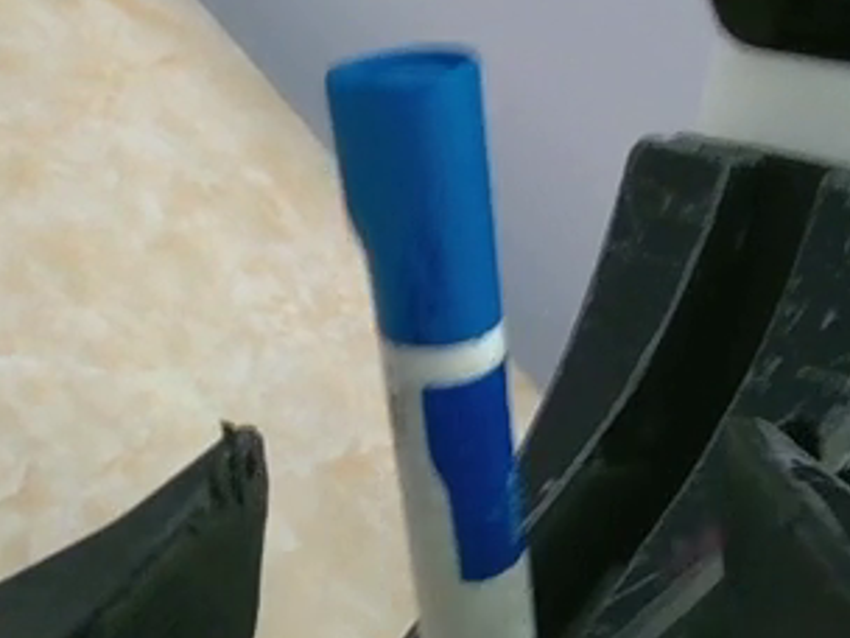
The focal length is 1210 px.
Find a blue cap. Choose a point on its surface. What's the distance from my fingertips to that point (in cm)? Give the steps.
Where the fingertips would meet: pixel (500, 451), depth: about 14.9 cm
Blue cap: pixel (404, 96), depth: about 12.5 cm
Ahead = object depth - fingertip depth = 12.5 - 14.9 = -2.4 cm
Right of the fingertips: about -1.0 cm
Down from the fingertips: about -4.0 cm
Total distance = sqrt(ahead^2 + right^2 + down^2) = sqrt((-2.4)^2 + (-1.0)^2 + (-4.0)^2) = 4.8 cm
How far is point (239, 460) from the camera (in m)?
0.132
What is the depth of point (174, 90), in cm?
62.8
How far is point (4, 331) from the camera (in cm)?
45.9
